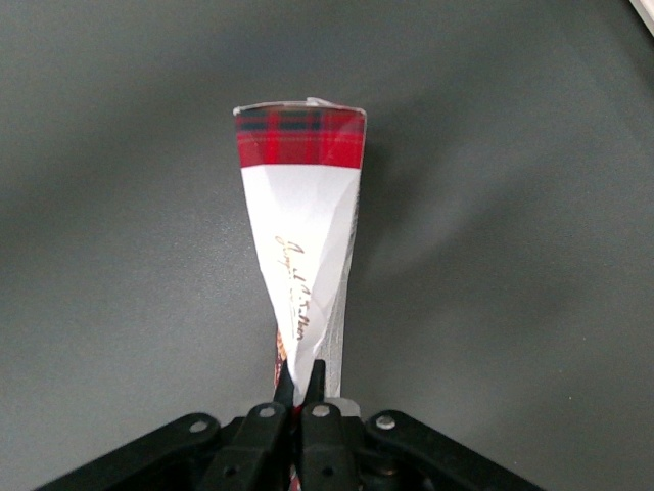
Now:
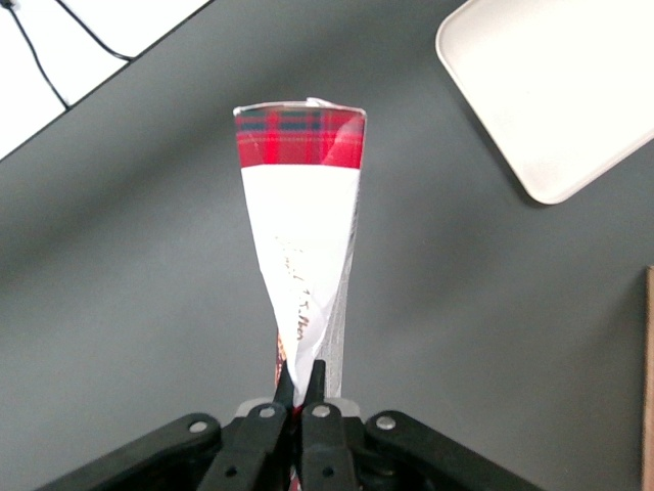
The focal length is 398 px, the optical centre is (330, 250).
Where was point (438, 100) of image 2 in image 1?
[617, 93]
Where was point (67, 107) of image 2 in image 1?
out of view
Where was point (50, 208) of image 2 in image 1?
out of view
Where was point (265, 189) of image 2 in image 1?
moved
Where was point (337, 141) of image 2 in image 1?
moved
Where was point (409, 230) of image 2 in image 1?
[543, 377]
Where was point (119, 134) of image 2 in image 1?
out of view
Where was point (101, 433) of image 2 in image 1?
out of view
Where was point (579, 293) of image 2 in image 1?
out of view
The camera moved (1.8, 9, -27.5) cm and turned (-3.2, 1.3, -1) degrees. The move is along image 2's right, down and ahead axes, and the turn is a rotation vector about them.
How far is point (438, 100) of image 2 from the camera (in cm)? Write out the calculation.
In image 1: (617, 93)
Lens distortion: small
Corrected for the turn = (617, 93) rotated by (3.2, -1.3, 1) degrees = (613, 75)
Parallax in x = 613 - 438 = 175 px
Pixels from centre = 613 - 330 = 283 px
Depth = (focal length * move right - pixels from centre * move ahead) / parallax = (398 * 1.8 - 283 * (-27.5)) / 175 = (716.4 - (-7782.5)) / 175 = 8498.9 / 175 = 48.6 cm
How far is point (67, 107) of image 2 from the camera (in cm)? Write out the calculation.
In image 1: out of view, so can't triangulate
Estimated depth ≈ 49.3 cm
